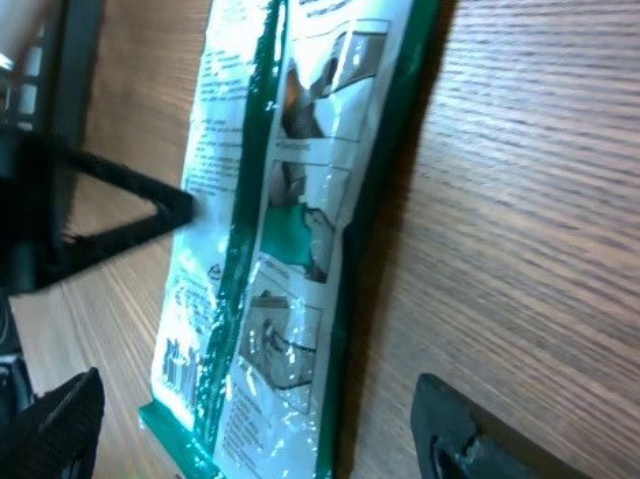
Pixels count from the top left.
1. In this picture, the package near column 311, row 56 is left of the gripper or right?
Right
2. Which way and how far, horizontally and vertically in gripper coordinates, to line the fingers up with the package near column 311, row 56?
1.9 cm right, 6.2 cm up
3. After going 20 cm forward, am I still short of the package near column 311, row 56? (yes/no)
No
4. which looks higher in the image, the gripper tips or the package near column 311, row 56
The package near column 311, row 56
